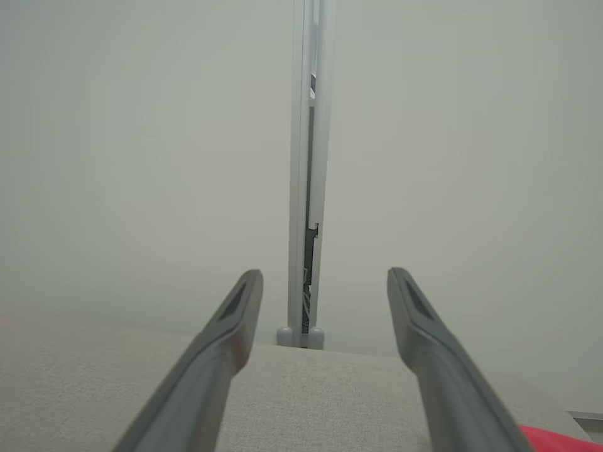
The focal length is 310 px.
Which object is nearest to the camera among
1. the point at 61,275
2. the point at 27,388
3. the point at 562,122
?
the point at 27,388

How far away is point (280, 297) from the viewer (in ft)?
2.42

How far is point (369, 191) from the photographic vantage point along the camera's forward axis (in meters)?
0.66

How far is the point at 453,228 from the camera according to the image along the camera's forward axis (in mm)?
642

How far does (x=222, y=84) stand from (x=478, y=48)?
0.51 meters

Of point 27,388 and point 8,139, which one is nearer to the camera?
point 27,388

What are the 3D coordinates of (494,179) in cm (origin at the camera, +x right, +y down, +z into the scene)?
(39.3, -9.5, 60.4)

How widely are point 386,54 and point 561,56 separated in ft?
1.07

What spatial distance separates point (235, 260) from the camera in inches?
28.63

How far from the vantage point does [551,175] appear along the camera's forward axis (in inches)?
22.94

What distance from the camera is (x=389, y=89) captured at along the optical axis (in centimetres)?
60.3

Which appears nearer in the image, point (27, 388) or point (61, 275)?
point (27, 388)

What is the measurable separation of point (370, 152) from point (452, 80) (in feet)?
0.68

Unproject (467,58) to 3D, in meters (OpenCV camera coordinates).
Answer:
(0.316, -0.320, 0.563)

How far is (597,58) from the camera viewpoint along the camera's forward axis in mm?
517

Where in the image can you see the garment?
(560,442)

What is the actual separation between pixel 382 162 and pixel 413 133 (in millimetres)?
84

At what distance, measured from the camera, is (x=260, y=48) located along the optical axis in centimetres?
61.6
